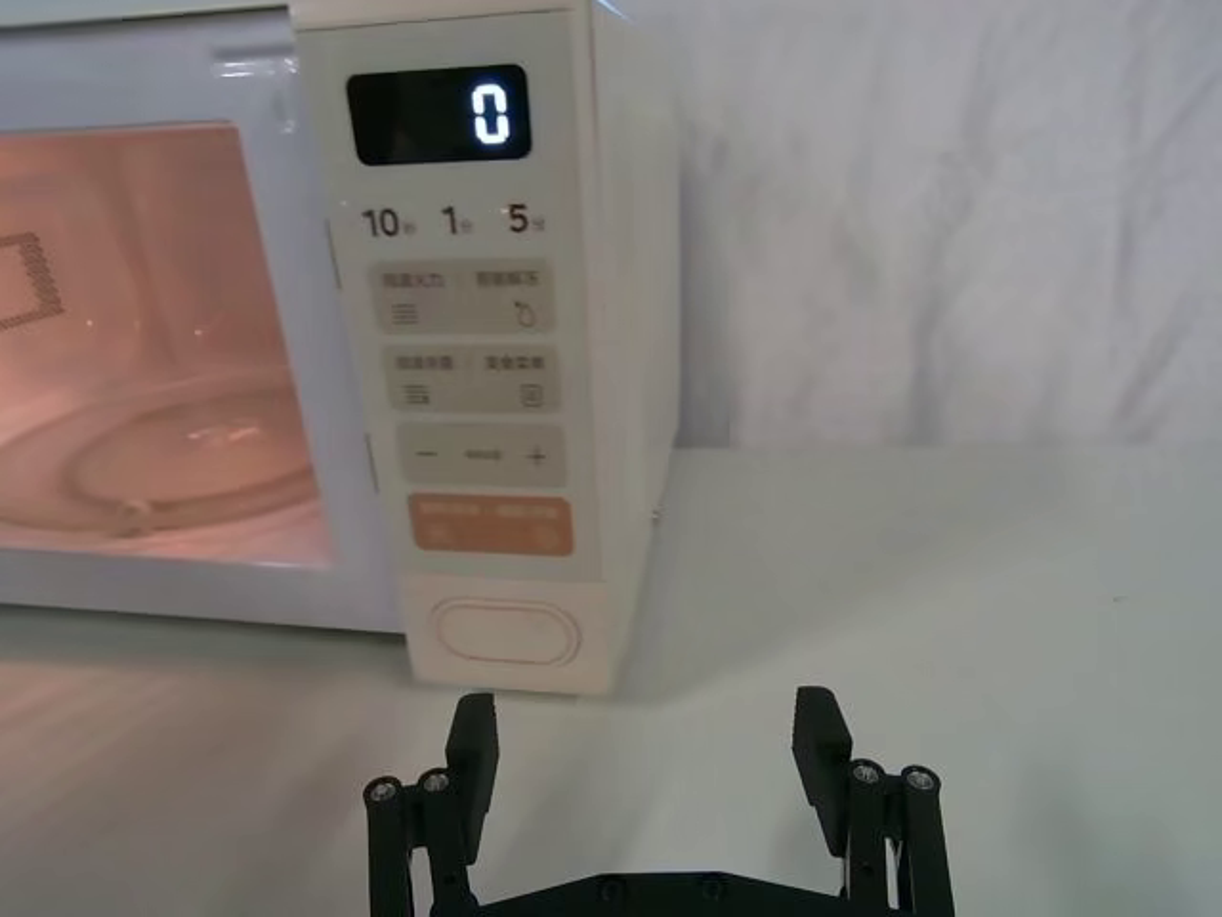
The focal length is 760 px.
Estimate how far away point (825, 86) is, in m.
0.504
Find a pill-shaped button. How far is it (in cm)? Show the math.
Position in the image: (503, 631)
Edge pixels: (433, 627), (580, 635)
Apparent span = √((580 - 433)² + (635 - 627)²) = 147 px
Actual span ≈ 5.7 cm
Distance = focal length · actual span / apparent span = 760 · 5.7 / 147 = 29.5 cm
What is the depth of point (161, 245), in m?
0.536
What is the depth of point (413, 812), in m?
0.147
